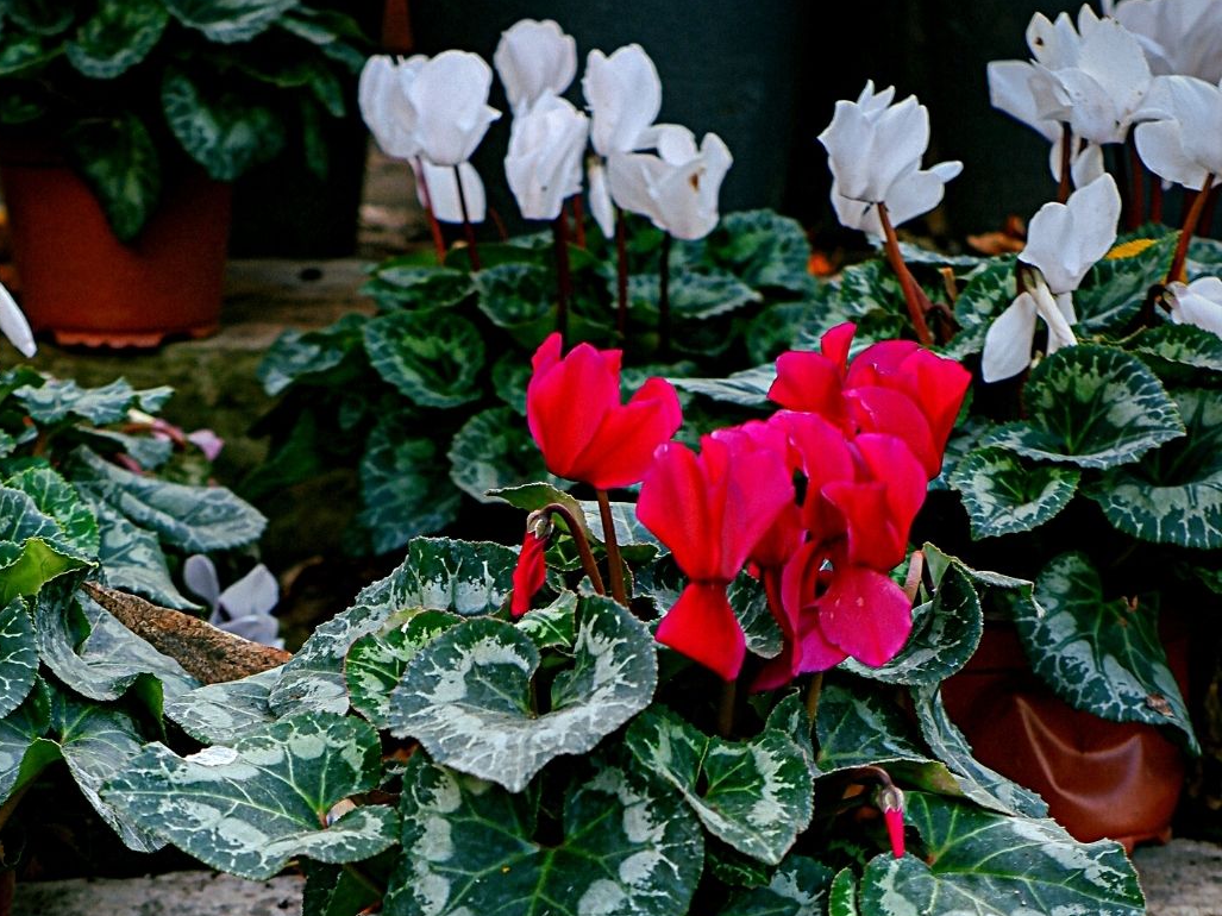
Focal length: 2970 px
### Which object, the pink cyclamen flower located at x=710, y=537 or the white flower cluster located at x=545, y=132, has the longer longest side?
The white flower cluster

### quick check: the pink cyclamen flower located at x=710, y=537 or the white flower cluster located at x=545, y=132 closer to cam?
The pink cyclamen flower

